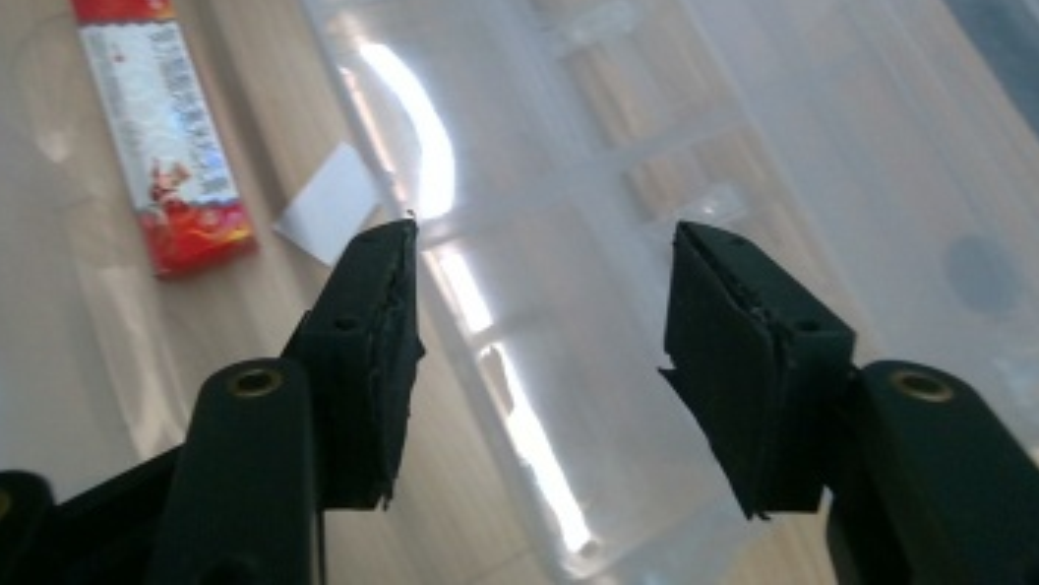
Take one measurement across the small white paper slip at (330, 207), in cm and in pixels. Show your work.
Real size ≈ 4.8 cm
Edges: (300, 247), (365, 162)
Apparent size = √((365 − 300)² + (247 − 162)²) = 107 px
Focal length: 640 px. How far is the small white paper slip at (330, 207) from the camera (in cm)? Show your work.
Depth = focal length × real size / apparent size = 640 × 4.8 / 107 = 28.7 cm
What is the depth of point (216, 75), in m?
0.301
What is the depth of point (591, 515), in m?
0.272
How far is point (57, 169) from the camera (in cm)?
27.7
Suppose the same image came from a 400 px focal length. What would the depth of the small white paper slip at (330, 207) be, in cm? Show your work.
Depth = focal length × real size / apparent size = 400 × 4.8 / 107 = 17.9 cm
